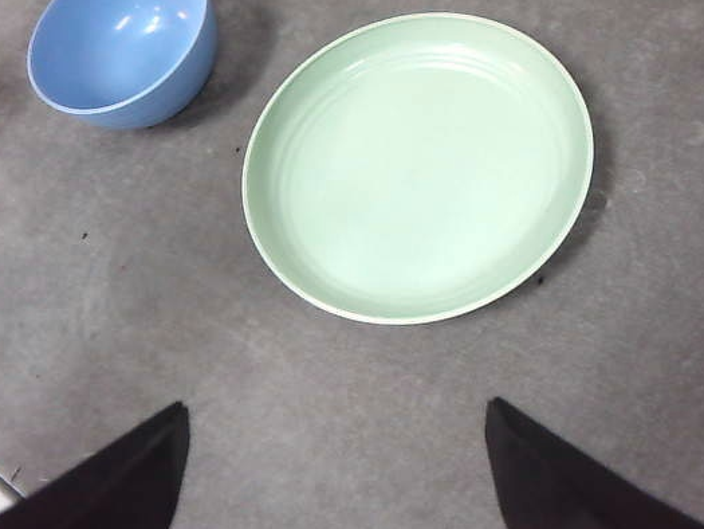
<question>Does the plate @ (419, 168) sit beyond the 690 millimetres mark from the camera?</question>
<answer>No</answer>
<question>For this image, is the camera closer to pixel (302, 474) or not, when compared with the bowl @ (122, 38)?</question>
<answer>Yes</answer>
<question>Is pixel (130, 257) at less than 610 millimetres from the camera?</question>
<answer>Yes</answer>
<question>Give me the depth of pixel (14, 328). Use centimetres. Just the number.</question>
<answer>40.2</answer>
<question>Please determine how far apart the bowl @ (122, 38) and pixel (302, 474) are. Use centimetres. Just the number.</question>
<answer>34.8</answer>
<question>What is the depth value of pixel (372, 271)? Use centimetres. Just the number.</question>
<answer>35.2</answer>
